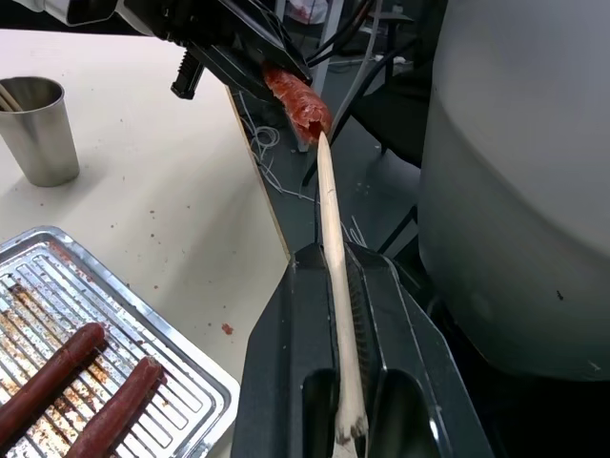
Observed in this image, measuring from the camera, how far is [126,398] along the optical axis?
215mm

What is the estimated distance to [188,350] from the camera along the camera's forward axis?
0.26m

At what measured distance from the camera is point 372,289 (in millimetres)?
70

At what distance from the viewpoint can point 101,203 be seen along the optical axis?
0.35m

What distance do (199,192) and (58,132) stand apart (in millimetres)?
132

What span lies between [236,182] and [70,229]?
16.2cm

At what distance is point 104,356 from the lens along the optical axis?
0.24 metres

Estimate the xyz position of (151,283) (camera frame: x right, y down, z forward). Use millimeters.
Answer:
(-119, 43, 291)

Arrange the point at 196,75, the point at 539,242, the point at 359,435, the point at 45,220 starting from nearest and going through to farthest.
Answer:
the point at 359,435
the point at 539,242
the point at 196,75
the point at 45,220

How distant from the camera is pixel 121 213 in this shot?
1.131 feet

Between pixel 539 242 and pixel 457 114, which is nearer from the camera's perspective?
pixel 539 242

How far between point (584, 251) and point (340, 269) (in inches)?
5.90

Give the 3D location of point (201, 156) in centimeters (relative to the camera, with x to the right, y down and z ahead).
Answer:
(-11.4, -8.1, 42.3)

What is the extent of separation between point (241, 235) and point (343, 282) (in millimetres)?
280

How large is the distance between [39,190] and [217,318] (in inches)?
8.73

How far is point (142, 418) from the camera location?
224 millimetres

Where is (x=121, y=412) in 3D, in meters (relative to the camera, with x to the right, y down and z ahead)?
(-0.103, 0.105, 0.210)

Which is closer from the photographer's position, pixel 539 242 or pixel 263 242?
pixel 539 242

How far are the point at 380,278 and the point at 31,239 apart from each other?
321 mm

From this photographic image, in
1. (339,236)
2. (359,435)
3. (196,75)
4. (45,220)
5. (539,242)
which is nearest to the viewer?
(359,435)

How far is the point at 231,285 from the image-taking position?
0.31 m

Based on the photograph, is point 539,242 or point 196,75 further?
point 196,75

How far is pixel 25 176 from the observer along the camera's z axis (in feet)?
1.16
